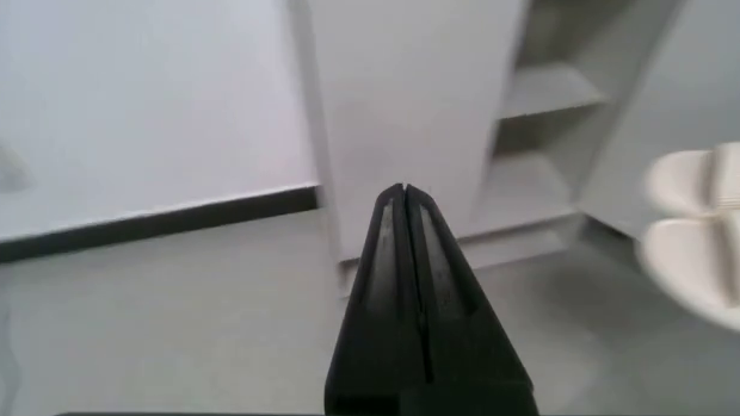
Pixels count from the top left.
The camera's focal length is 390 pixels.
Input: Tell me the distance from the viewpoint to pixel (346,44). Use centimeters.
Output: The camera is 37.4 cm from pixel (346,44).
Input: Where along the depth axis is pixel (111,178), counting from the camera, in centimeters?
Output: Roughly 64.9 cm from the viewpoint.
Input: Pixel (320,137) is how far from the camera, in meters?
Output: Depth: 0.432 m.
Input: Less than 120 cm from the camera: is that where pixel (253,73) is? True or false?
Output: true
